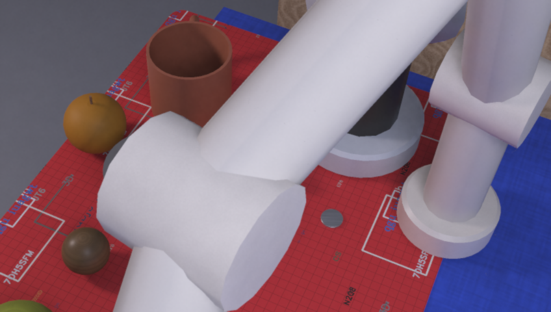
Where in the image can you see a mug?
(189, 59)

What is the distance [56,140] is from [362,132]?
3.780 feet

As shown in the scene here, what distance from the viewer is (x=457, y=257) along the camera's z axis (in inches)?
29.37

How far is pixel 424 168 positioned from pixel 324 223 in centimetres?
11.2

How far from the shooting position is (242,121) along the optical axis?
37.6 centimetres

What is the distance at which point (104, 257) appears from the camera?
0.702 metres

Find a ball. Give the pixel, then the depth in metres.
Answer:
(86, 251), 0.690 metres

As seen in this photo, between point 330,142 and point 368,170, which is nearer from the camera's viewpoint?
point 330,142

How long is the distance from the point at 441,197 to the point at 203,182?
39.7cm

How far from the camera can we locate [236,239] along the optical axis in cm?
35.7

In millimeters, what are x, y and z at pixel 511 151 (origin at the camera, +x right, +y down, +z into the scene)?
(252, -5, 844)

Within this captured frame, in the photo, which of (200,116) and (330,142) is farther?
(200,116)

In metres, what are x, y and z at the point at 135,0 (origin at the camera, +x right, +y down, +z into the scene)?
(-0.375, -0.414, 2.113)

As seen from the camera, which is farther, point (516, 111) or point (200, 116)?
point (200, 116)

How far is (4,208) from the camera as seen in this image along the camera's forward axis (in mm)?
1662

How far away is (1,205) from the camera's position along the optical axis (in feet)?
5.468

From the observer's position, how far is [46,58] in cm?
195.4

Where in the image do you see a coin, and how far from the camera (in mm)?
(331, 218), 772 mm

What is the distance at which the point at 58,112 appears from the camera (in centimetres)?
184.2

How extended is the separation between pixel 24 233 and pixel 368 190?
33.7 centimetres
